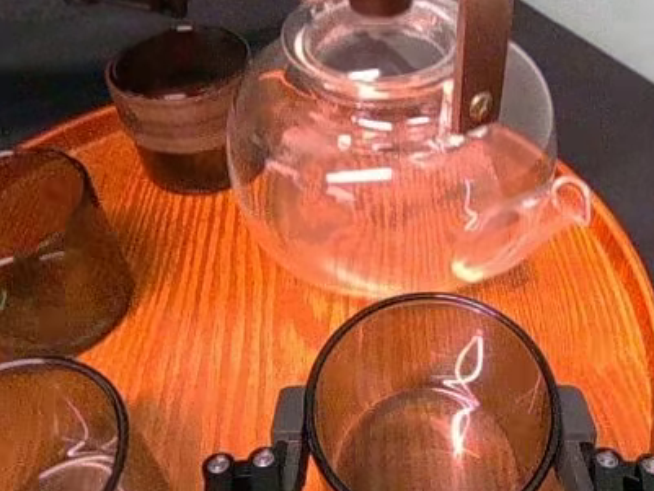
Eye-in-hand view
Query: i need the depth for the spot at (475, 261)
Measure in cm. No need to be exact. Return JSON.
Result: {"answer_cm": 24}
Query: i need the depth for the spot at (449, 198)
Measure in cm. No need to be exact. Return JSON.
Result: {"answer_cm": 23}
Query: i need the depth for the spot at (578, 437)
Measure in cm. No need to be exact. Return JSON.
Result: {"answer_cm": 16}
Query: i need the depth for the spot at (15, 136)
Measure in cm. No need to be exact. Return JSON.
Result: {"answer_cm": 39}
